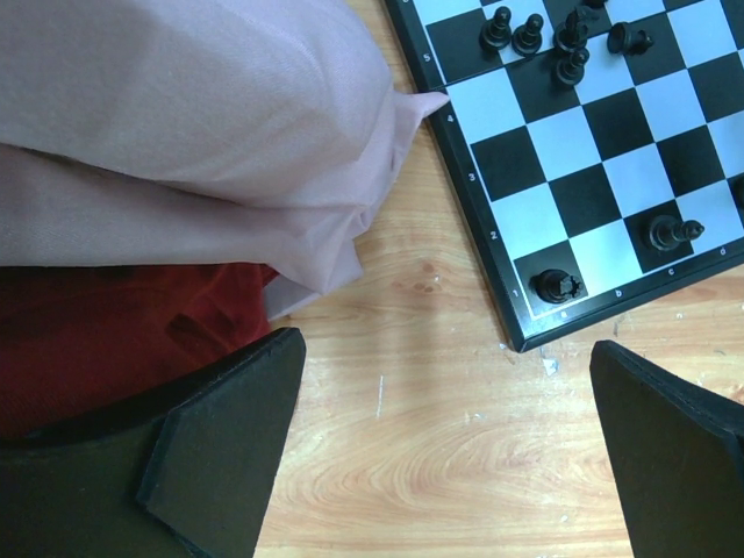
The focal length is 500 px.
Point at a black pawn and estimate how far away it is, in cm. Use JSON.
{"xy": [628, 43], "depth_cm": 25.7}
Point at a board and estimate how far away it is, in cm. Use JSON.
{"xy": [577, 162], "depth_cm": 26.3}
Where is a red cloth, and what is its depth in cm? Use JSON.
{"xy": [66, 337], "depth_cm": 9.5}
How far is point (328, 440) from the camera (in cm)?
26.6
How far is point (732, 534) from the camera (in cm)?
7.5
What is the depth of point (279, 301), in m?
0.253
